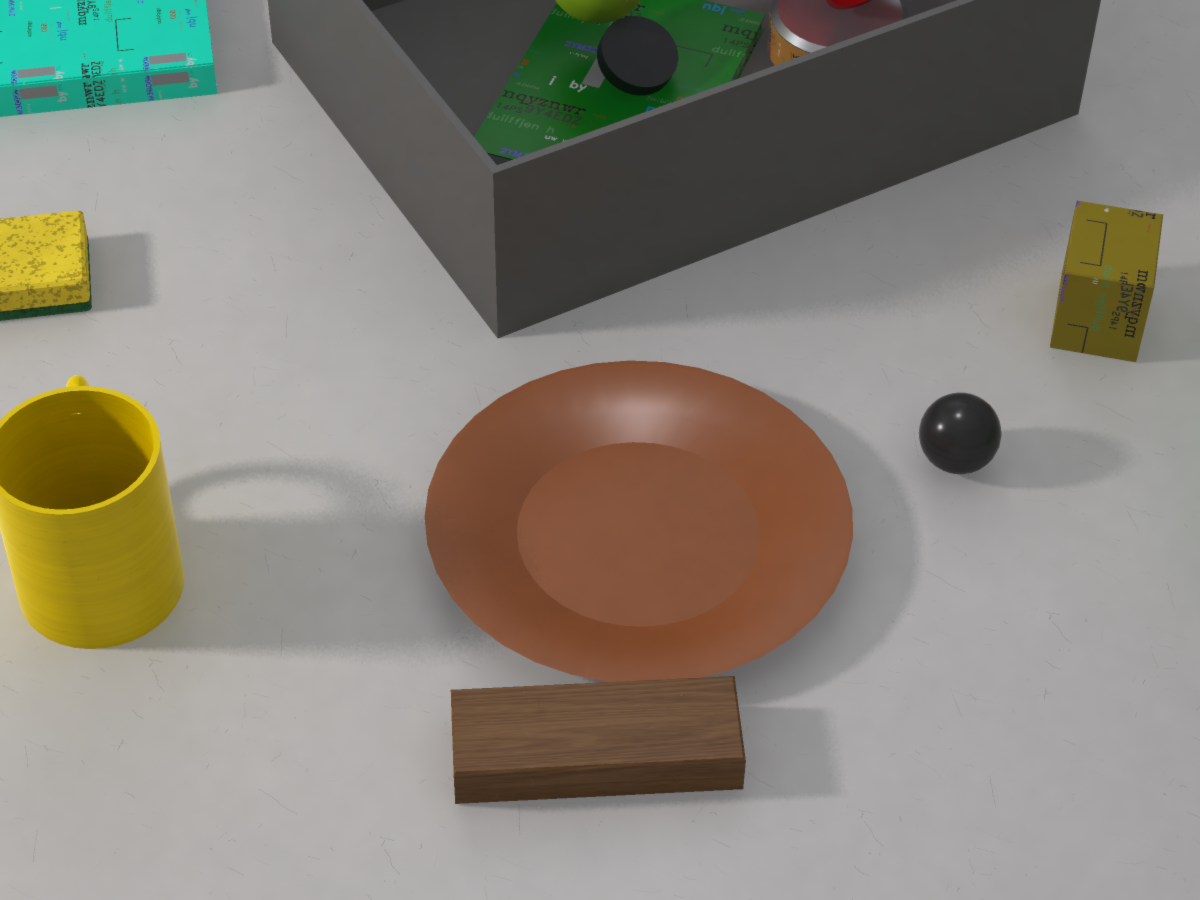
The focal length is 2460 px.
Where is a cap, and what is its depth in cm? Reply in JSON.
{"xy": [637, 55], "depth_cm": 147.4}
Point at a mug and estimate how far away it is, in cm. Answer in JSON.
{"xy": [98, 548], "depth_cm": 115.6}
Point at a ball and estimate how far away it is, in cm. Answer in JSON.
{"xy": [960, 433], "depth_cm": 126.2}
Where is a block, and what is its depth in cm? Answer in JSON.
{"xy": [596, 739], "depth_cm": 114.3}
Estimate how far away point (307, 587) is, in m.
1.236
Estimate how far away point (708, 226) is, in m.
1.386
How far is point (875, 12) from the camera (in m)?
1.499
